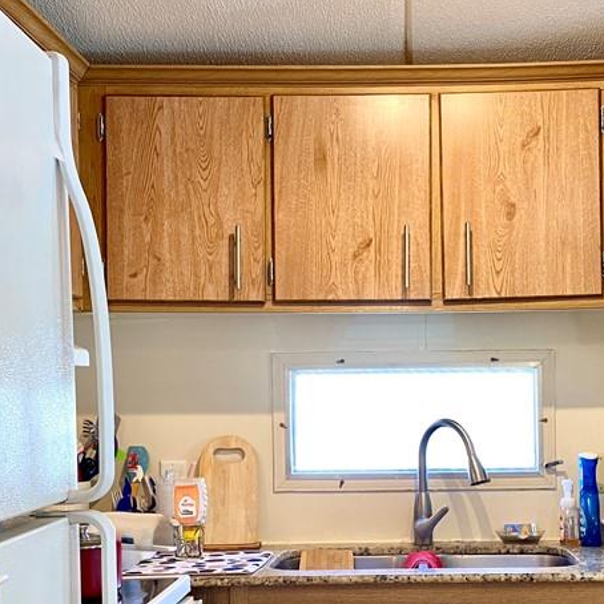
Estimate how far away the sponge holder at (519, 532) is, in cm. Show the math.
Edges: (497, 534), (541, 533)
Actual span ≈ 12.3 cm
Span in the image = √((541 − 497)² + (534 − 533)²) = 44 px
Focal length ≈ 1020 px
Depth = focal length × actual span ÷ span in the image = 1020 × 12.3 ÷ 44 = 285.1 cm
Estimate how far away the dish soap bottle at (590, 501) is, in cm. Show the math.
Edges: (585, 453), (592, 547)
Actual span ≈ 26.1 cm
Span in the image = √((592 − 585)² + (547 − 453)²) = 94 px
Depth = focal length × actual span ÷ span in the image = 1020 × 26.1 ÷ 94 = 283.2 cm
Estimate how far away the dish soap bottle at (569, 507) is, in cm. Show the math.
Edges: (567, 477), (569, 544)
Actual span ≈ 18.5 cm
Span in the image = √((569 − 567)² + (544 − 477)²) = 67 px
Depth = focal length × actual span ÷ span in the image = 1020 × 18.5 ÷ 67 = 281.6 cm
